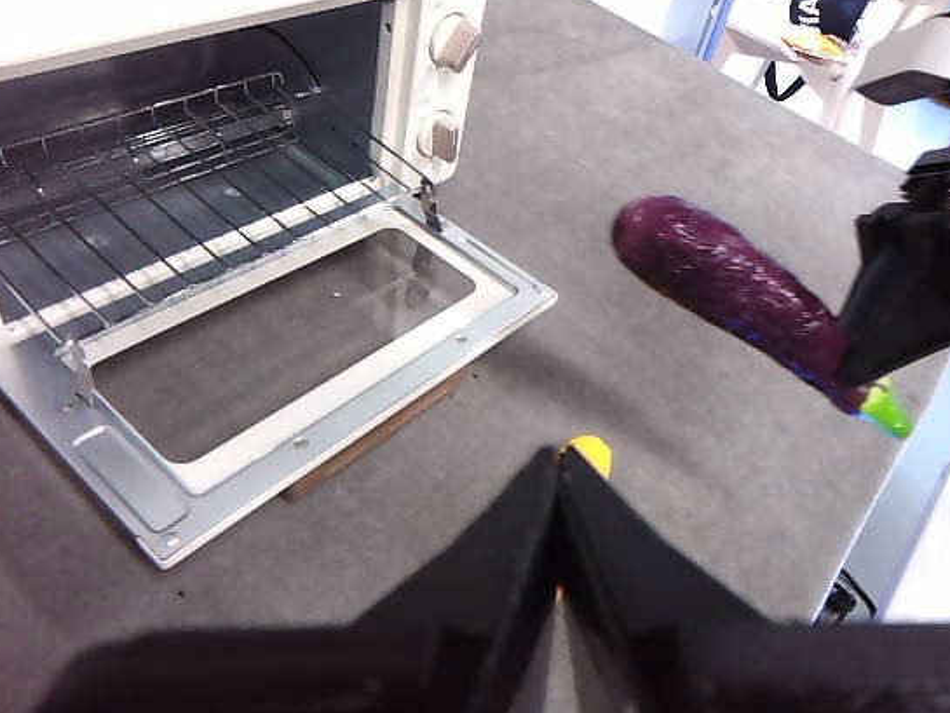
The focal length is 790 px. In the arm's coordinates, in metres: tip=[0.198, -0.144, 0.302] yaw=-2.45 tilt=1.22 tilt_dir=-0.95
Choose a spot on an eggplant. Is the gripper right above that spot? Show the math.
Eggplant: pixel (736, 295)
Where the gripper would land: below the image
Offset right in the image ≈ 0.103 m
Offset up in the image ≈ 0.204 m
Image right, in the arm's axes = (cos(yaw), sin(yaw)) = (cos(-2.45), sin(-2.45)) = (-0.770, -0.638)
Image up, in the arm's axes = (-sin(yaw), cos(yaw)) = (0.638, -0.770)
Move = offset right × image right + offset up × image up = 0.103 × (-0.770, -0.638) + 0.204 × (0.638, -0.770) = (0.051, -0.223) m
New position = tip + move = (0.198, -0.144) + (0.051, -0.223) = (0.249, -0.367) m
Length of the move = √(0.051² + (-0.223)²) = 0.229 m
Lined up (within 0.02 m)? 0.229 ≥ 0.02, so no
